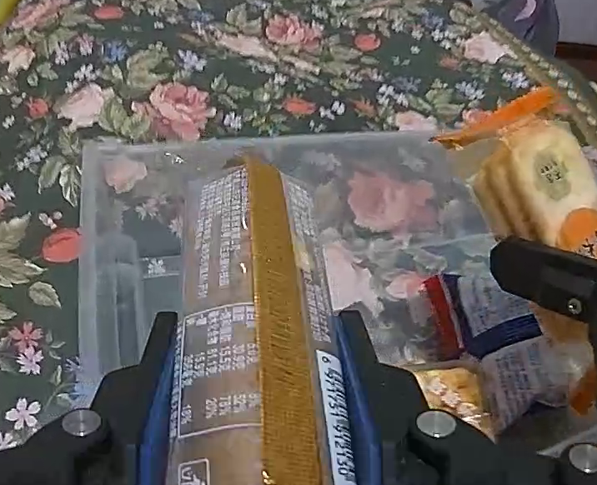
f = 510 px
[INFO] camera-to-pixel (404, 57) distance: 19.2 inches.
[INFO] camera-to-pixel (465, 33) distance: 20.4 inches.
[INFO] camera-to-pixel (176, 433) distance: 3.7 inches.
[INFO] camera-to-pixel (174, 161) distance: 8.0 inches.
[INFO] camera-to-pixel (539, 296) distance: 5.4 inches.
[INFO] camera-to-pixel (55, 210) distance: 10.5 inches.
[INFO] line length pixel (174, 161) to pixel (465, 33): 17.4 inches.
